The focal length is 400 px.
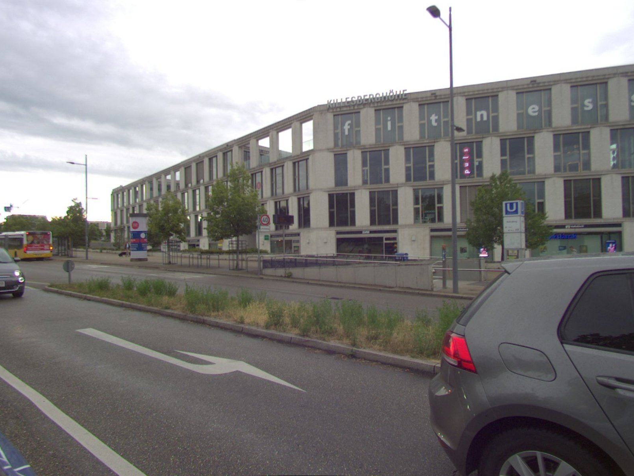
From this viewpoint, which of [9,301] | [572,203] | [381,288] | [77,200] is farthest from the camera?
[77,200]

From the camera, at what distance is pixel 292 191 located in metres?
43.8

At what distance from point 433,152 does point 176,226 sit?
2443 centimetres

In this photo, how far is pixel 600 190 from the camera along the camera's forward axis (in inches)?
1352

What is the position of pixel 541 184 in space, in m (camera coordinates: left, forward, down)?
(-20.23, 36.45, -4.73)

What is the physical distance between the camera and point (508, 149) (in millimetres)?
36311

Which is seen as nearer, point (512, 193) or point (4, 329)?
point (4, 329)

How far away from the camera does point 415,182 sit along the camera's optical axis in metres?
38.5

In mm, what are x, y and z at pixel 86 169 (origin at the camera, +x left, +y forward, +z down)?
(23174, 39070, -6700)

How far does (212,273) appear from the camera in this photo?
2284 cm

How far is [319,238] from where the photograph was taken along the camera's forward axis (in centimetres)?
4052

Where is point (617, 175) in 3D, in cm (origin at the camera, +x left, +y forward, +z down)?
(-2497, 3376, -504)

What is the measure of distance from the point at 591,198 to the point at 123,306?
1672 inches

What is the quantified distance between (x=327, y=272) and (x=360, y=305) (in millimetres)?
6477

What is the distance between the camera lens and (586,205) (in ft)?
113

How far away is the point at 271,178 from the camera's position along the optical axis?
47.0 metres

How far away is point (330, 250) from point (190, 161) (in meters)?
34.1

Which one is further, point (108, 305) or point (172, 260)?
point (172, 260)

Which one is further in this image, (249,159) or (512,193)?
(249,159)

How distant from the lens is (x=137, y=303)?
9.48 meters

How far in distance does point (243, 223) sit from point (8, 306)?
1724 centimetres

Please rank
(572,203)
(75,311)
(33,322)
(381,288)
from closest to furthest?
(33,322) < (75,311) < (381,288) < (572,203)

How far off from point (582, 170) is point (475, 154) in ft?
28.6
